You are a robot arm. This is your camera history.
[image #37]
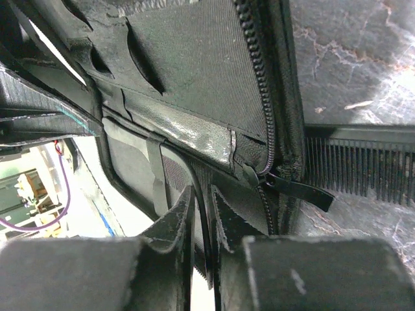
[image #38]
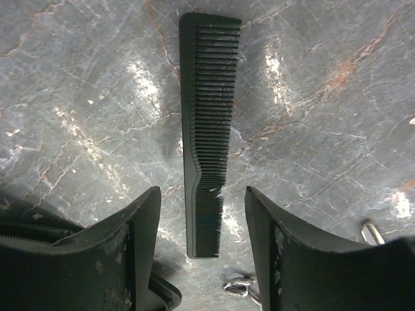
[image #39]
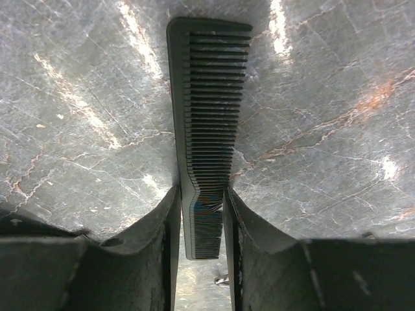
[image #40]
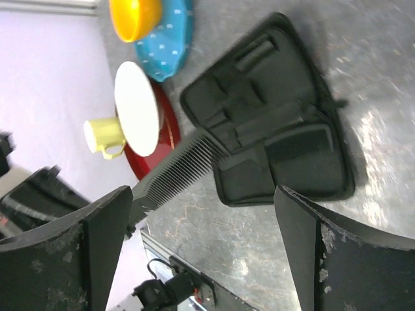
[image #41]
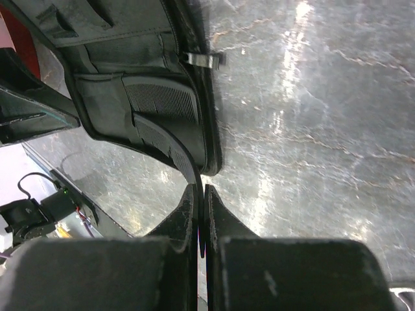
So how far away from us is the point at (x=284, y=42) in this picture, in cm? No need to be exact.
14 cm.

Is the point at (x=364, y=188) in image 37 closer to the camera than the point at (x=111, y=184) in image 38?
Yes.

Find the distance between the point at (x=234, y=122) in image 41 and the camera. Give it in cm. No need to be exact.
19 cm.

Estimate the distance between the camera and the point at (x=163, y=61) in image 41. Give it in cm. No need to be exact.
19 cm.

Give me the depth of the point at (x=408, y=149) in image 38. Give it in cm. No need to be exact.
15 cm.

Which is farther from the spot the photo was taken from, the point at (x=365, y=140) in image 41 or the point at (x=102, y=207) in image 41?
The point at (x=102, y=207) in image 41.

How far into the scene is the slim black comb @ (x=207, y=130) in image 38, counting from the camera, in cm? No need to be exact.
15 cm.

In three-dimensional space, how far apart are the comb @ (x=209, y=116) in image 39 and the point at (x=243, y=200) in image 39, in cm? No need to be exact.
7 cm.

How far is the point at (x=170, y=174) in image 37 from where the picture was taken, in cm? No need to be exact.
18 cm.

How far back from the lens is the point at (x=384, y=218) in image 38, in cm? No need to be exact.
19 cm.

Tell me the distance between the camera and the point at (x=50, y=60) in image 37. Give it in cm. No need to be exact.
22 cm.

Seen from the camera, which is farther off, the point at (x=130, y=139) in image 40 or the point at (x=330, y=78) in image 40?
The point at (x=130, y=139) in image 40.

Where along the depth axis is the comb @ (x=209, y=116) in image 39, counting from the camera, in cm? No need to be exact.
11 cm.

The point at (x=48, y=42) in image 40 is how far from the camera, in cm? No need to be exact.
70 cm.

